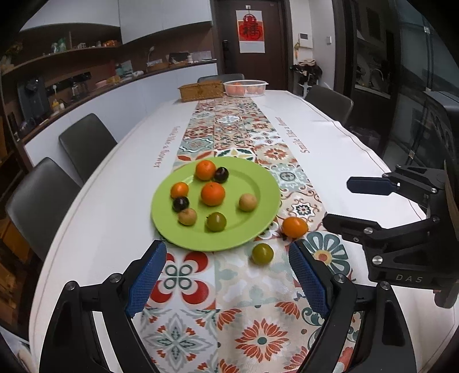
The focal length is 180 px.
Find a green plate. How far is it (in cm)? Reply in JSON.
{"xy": [247, 176], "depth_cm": 33.0}
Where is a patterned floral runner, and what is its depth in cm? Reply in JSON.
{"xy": [217, 312], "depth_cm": 17.2}
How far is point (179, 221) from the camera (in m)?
0.265
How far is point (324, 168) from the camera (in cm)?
35.2
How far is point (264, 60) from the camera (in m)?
1.797
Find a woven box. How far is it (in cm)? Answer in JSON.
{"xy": [212, 88], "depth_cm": 87.3}
